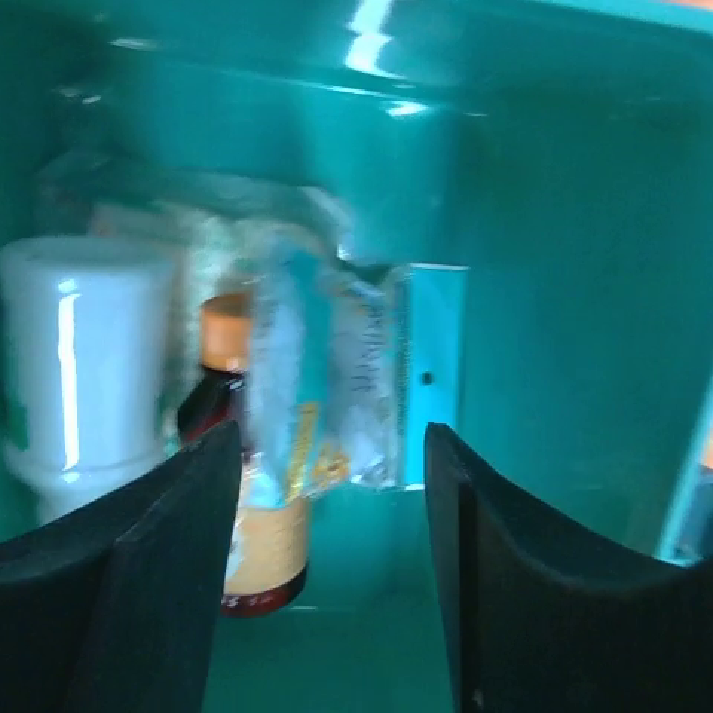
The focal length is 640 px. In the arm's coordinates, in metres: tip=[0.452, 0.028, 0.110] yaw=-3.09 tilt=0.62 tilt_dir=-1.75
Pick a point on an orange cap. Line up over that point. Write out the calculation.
Orange cap: at (225, 311)
Where the gripper would land: (320, 401)
Error right in the picture: about -0.025 m
Error up in the picture: about 0.021 m
Picture right, in the arm's axes = (cos(yaw), sin(yaw)) = (cos(-3.09), sin(-3.09)) = (-0.999, -0.052)
Picture up, in the arm's axes = (-sin(yaw), cos(yaw)) = (0.052, -0.999)
Move = error right * picture right + error up * picture up = -0.025 * (-0.999, -0.052) + 0.021 * (0.052, -0.999) = (0.026, -0.020) m
New position = tip + move = (0.452, 0.028) + (0.026, -0.020) = (0.478, 0.008) m
Distance to move = sqrt(0.026^2 + (-0.020)^2) = 0.033 m
Lined up to begin with (within 0.02 m)? 0.033 >= 0.02, so no
